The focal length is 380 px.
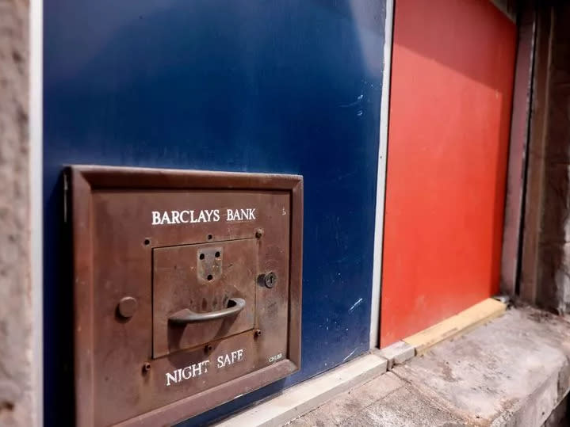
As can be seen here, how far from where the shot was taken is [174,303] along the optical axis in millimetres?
754

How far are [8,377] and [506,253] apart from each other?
222cm

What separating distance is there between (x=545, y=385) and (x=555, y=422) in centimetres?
82

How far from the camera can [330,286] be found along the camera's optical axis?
1.12 m

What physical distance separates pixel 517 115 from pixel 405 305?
1.31m

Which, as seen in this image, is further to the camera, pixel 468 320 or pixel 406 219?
pixel 468 320

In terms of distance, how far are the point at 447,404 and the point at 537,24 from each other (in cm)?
199

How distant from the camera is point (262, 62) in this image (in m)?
0.90

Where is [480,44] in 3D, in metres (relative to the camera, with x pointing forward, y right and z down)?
(1.71, 0.88, -0.76)

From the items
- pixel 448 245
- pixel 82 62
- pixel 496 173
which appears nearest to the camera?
pixel 82 62

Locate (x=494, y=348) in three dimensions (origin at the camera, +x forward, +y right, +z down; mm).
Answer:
(1547, 849, 547)

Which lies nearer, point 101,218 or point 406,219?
point 101,218

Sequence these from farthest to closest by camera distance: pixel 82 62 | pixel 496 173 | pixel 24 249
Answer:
pixel 496 173
pixel 82 62
pixel 24 249

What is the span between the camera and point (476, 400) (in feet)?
3.90

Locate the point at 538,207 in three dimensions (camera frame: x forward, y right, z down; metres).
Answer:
(2.03, 1.35, -0.03)

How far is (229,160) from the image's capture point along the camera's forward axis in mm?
861

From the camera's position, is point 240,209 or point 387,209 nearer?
point 240,209

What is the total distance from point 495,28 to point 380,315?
1.50 meters

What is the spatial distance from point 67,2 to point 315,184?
2.21 ft

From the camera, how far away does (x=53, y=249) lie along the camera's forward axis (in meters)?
0.64

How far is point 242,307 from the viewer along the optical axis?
83 cm

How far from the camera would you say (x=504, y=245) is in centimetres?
207

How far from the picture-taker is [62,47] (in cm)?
62
